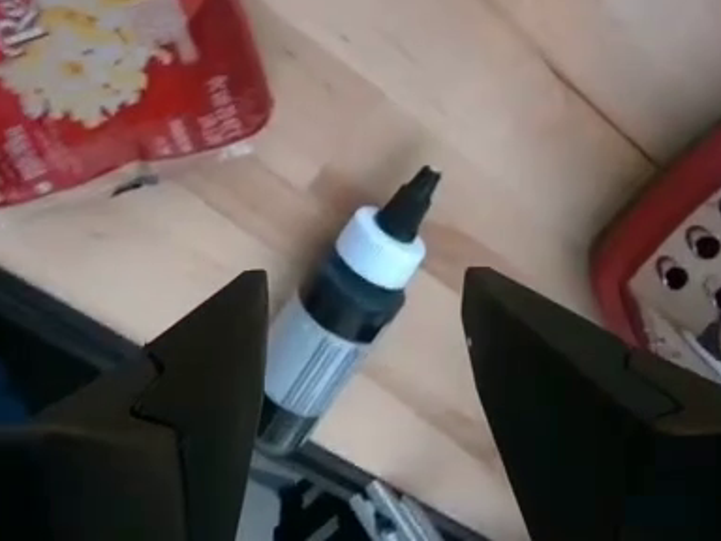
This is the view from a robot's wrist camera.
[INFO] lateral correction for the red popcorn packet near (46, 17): Left: 89 mm.
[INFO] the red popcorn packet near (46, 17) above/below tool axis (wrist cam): Up: 43 mm.
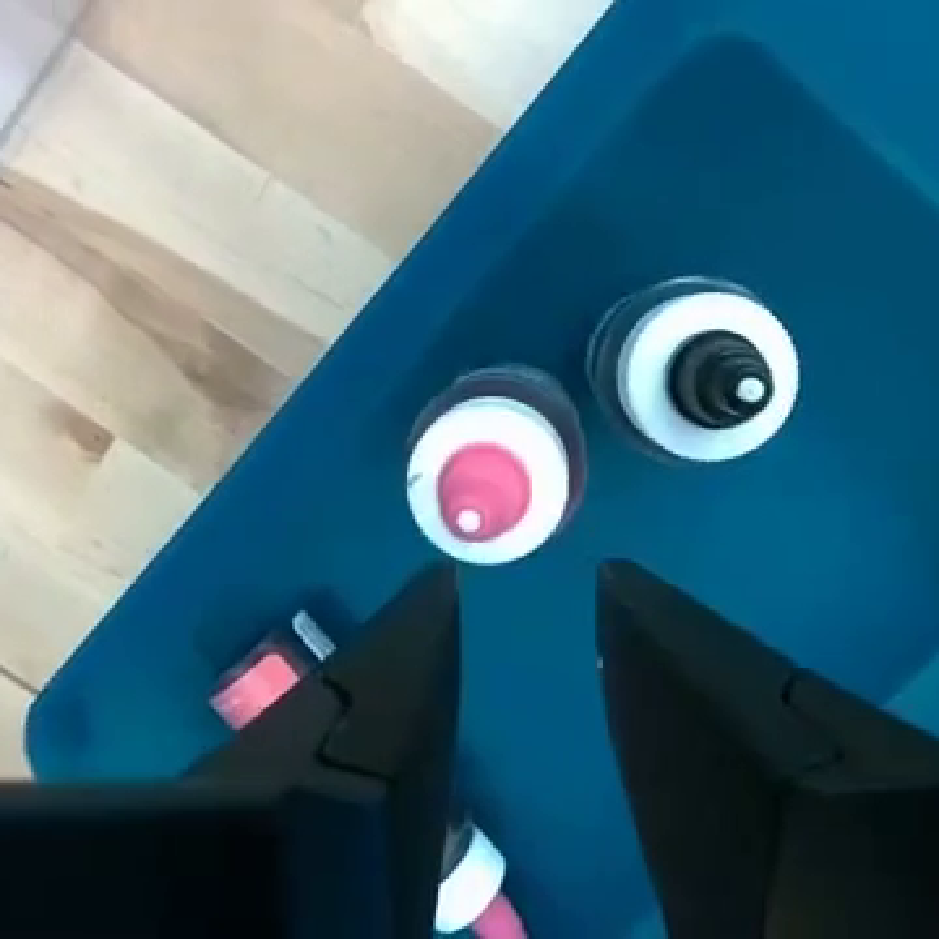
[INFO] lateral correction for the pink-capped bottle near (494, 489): Left: 6 mm.
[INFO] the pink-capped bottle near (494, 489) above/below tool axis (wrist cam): Up: 4 mm.
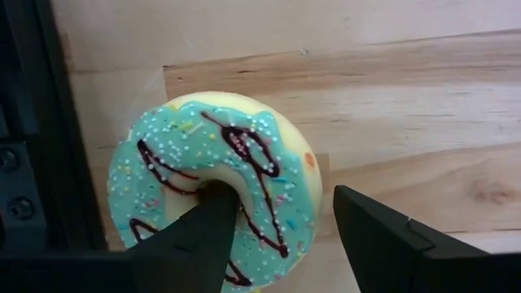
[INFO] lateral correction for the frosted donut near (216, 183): Left: 25 mm.
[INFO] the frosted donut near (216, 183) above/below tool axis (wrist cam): Up: 14 mm.
